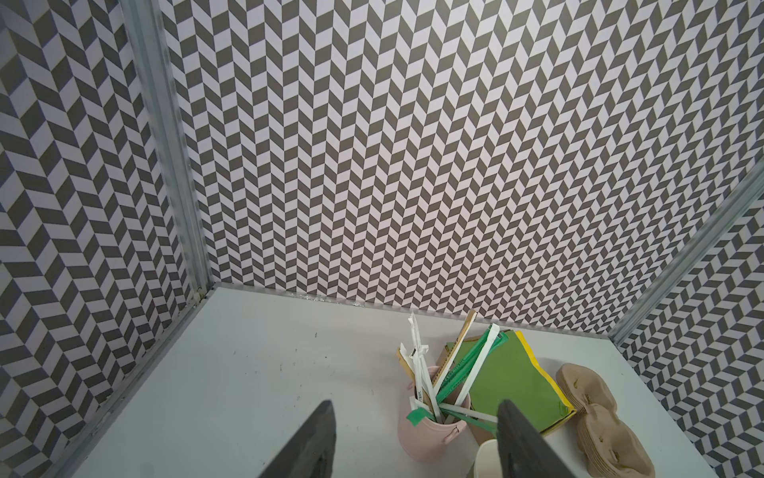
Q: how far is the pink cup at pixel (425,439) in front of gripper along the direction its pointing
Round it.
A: 18 cm
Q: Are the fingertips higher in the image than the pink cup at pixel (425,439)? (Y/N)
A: Y
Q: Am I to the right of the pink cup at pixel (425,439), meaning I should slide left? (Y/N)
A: N
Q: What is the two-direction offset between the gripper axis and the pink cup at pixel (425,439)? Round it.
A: right 3 cm; down 32 cm
